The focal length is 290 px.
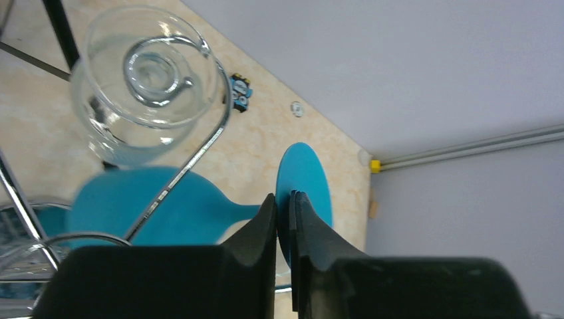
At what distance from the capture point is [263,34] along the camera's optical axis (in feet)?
1.880

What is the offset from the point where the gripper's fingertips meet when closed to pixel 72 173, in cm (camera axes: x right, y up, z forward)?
(-27.9, 0.2, 22.2)

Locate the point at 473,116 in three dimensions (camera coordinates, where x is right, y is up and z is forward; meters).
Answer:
(0.436, 0.100, 0.666)

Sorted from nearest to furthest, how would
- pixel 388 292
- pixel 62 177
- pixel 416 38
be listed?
pixel 388 292, pixel 62 177, pixel 416 38

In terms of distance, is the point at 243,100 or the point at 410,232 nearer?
the point at 243,100

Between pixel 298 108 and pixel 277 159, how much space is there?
0.157 m

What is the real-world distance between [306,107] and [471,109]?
37.8cm

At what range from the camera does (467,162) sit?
2.497 feet

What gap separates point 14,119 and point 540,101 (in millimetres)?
890

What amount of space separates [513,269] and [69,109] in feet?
2.816

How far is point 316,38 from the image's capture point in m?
0.559

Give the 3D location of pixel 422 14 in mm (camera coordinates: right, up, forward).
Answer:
(225, 242, 474)

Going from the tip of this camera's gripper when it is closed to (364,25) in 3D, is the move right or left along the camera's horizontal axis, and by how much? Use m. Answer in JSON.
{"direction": "right", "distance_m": 0.140}

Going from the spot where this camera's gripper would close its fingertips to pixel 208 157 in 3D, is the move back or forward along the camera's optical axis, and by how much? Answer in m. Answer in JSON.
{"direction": "forward", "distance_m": 0.363}

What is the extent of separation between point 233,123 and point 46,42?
29.7 centimetres

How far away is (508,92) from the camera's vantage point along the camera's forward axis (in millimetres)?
580

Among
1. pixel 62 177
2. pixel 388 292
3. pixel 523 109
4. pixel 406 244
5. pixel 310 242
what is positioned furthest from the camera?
pixel 406 244

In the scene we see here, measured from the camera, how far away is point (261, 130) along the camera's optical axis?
2.004 ft

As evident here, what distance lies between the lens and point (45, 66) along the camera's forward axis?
0.372 m

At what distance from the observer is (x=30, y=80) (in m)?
0.360

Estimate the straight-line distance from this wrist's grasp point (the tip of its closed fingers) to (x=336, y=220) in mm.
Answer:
609

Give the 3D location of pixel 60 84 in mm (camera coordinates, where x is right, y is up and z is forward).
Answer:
(-302, 100, 380)

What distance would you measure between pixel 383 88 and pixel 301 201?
1.934 ft

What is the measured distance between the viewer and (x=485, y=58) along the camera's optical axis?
1.719 feet

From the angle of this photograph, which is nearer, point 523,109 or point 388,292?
point 388,292

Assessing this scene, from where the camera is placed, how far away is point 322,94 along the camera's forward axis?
27.52 inches

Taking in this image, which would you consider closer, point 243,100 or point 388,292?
point 388,292
